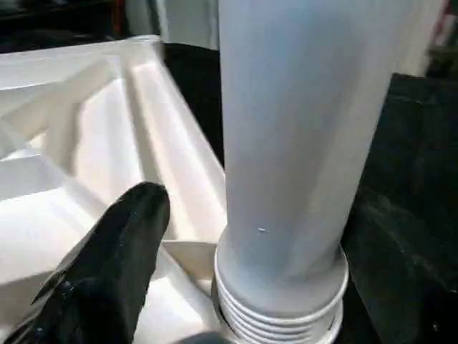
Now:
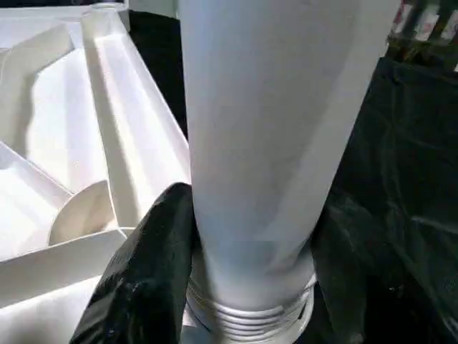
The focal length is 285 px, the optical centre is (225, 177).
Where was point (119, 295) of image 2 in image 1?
on the gripper
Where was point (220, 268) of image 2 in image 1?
moved
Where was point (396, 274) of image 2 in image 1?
on the gripper
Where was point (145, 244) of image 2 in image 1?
on the gripper
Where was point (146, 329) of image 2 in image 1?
on the gripper
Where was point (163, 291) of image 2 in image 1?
on the gripper
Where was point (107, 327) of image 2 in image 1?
on the gripper
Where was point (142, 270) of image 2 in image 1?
on the gripper
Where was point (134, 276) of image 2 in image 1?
on the gripper
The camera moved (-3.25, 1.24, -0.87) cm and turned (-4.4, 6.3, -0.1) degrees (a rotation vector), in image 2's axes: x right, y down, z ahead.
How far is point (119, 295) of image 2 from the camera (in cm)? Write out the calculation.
Match in image 1: it moves with the camera, so can't triangulate
Depth ~ 5.0 cm
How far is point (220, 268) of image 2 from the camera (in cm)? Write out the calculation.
Match in image 1: it moved, so can't triangulate
Depth ~ 8.1 cm
